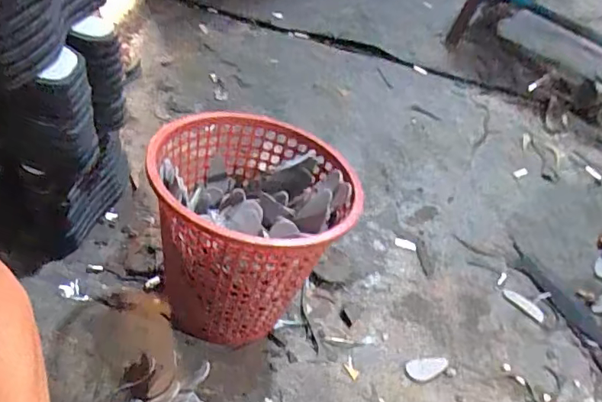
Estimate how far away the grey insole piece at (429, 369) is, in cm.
76.4
